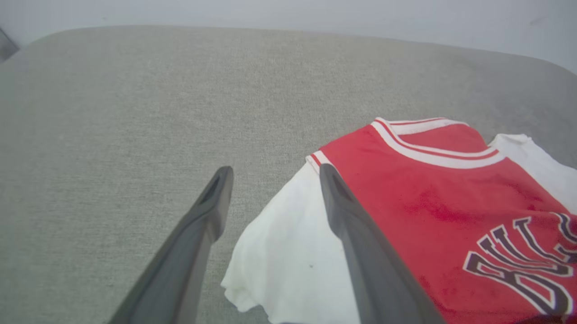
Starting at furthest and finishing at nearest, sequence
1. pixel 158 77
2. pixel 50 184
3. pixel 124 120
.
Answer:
1. pixel 158 77
2. pixel 124 120
3. pixel 50 184

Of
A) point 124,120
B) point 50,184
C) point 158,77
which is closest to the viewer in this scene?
point 50,184

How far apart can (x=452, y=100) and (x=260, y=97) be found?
26.0 centimetres

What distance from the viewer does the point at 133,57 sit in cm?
29.6

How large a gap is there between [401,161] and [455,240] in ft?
0.255

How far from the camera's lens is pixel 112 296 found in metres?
0.148

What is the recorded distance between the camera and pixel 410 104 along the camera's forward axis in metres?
0.278

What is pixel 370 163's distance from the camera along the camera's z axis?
211 millimetres

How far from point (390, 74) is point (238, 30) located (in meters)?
0.257

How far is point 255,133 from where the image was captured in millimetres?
229

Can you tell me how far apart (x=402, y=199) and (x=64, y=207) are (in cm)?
28.7

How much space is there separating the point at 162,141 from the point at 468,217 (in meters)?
0.287

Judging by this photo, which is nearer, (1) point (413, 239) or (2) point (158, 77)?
(1) point (413, 239)

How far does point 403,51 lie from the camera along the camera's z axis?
371 millimetres

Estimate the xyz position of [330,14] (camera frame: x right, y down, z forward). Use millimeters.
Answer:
(104, -344, 530)

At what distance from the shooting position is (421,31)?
57.4cm

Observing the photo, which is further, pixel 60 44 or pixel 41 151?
pixel 60 44

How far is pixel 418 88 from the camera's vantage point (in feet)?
0.991

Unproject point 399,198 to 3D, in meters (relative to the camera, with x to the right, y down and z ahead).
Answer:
(0.099, 0.038, 0.193)

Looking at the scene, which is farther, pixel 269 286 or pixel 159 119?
pixel 159 119

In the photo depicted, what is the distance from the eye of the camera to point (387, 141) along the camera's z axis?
0.226 metres

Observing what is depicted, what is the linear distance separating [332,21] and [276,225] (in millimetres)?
551

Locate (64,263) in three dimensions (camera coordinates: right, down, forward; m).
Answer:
(-0.166, 0.081, 0.154)
